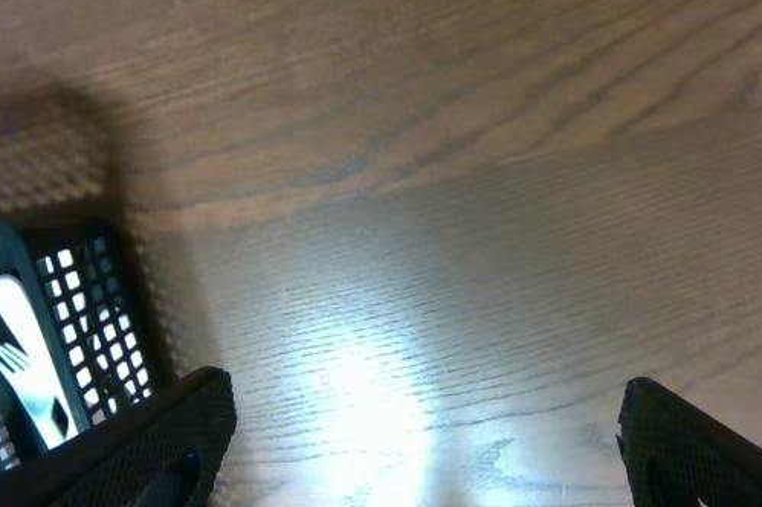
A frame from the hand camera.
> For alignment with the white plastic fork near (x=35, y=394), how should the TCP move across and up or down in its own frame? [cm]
left: 25.8 centimeters; down: 16.3 centimeters
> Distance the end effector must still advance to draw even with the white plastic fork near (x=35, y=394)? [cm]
~17.7 centimeters
